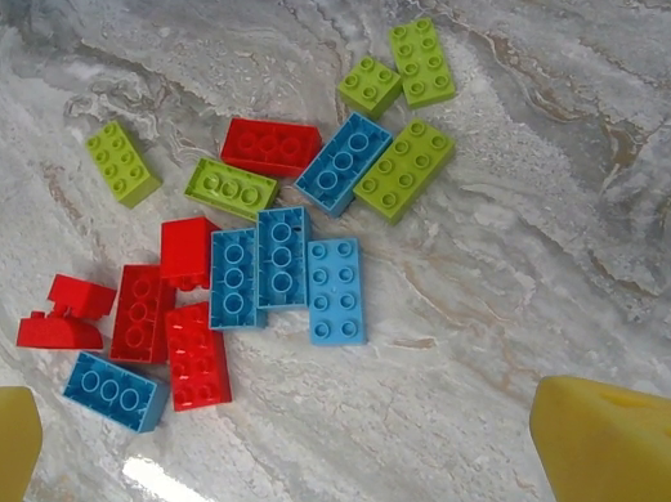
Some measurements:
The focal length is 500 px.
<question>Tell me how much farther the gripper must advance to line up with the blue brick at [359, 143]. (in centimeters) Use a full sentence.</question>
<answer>The axial distance from the jaws to the blue brick at [359, 143] is 25.2 centimeters.</answer>
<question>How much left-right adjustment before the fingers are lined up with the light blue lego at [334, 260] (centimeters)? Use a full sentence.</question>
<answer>Seen from the wrist camera, the light blue lego at [334, 260] is offset from the fingertips by 3.3 centimeters right.</answer>
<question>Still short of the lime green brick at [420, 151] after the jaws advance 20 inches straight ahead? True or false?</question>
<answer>false</answer>
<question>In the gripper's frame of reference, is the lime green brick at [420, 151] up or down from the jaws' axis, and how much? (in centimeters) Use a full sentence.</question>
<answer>The up/down offset of the lime green brick at [420, 151] from the tool axis, in the gripper frame, is 2.6 centimeters down.</answer>
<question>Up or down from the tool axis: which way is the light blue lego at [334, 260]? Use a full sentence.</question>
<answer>To aim directly at the light blue lego at [334, 260], the end effector must shift, in its own frame, down.</answer>
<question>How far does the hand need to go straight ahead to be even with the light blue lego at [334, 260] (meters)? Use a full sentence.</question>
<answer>For the fingertips to be even with the light blue lego at [334, 260], the arm must advance 0.198 meters.</answer>
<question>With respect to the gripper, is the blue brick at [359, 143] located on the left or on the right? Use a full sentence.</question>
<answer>To bring the tool in line with the blue brick at [359, 143], nudge it right.</answer>
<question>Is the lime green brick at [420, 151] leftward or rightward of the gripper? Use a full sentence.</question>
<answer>To center on the lime green brick at [420, 151], the arm must translate right.</answer>
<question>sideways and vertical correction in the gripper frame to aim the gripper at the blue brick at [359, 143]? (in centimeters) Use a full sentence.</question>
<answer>Aligning the claw with the blue brick at [359, 143] in gripper coordinates takes 5.3 centimeters right and 2.7 centimeters down.</answer>
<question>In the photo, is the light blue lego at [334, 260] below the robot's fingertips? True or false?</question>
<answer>False.</answer>
